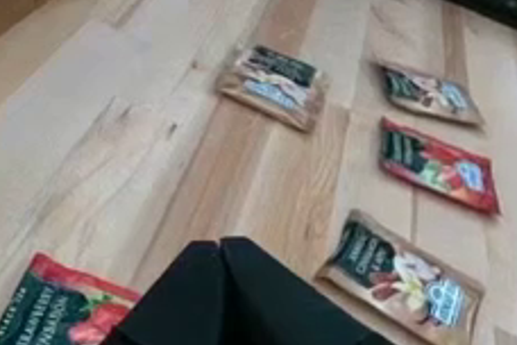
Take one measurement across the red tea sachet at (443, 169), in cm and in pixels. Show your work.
Real size ≈ 7.3 cm
Endpoints: (381, 144), (495, 190)
Apparent size = sqrt((495 - 381)^2 + (190 - 144)^2) = 123 px
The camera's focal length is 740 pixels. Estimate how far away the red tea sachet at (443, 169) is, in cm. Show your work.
Depth = focal length * real size / apparent size = 740 * 7.3 / 123 = 43.9 cm
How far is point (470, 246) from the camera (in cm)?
39.5
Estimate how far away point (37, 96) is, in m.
0.386
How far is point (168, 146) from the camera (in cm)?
38.5
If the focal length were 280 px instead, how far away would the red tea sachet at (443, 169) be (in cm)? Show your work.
Depth = focal length * real size / apparent size = 280 * 7.3 / 123 = 16.6 cm
